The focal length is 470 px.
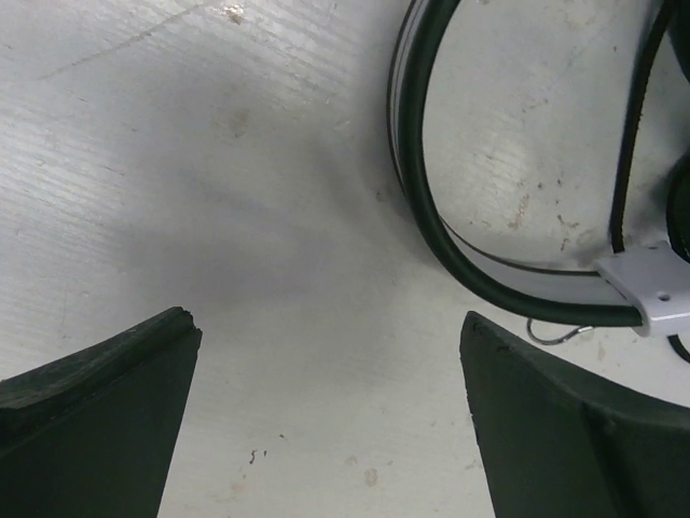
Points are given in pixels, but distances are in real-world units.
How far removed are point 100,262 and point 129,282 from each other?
12 mm

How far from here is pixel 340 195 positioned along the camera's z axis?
0.17 m

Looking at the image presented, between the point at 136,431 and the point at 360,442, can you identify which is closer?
the point at 136,431

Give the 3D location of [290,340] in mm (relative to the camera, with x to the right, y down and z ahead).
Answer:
(-22, 33, 192)

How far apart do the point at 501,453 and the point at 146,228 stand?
13.0 cm

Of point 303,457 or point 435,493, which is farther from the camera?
point 435,493

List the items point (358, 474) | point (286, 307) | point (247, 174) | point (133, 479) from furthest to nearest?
1. point (358, 474)
2. point (286, 307)
3. point (247, 174)
4. point (133, 479)

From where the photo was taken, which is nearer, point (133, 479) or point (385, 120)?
point (133, 479)

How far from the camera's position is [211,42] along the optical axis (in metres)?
0.14

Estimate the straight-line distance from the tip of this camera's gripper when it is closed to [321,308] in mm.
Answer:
40

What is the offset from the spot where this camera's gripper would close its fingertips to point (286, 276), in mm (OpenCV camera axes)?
(-16, -12, 31)

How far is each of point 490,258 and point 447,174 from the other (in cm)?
4.0

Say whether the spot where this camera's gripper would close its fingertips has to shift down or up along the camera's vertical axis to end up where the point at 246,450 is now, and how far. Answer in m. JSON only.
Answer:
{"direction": "down", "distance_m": 0.067}

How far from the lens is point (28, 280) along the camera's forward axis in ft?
0.52

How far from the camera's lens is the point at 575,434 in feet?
0.24

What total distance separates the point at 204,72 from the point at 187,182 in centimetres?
3.6

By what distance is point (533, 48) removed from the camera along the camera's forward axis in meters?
0.17

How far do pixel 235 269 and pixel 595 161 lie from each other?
0.15 metres

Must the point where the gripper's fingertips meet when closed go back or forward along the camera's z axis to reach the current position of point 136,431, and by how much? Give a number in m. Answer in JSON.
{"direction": "back", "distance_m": 0.045}

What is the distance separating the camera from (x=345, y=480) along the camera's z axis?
22.9 cm

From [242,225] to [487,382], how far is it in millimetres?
100

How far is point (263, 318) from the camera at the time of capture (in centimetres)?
18.5

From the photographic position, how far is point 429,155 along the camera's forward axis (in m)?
0.18

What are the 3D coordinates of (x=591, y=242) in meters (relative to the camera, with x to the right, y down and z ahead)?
(0.112, -0.008, 0.211)

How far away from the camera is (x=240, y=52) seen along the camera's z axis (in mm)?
148

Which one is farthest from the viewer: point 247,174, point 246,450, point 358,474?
point 358,474

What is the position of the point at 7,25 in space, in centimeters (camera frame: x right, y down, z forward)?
(-9.5, -6.6, 13.0)
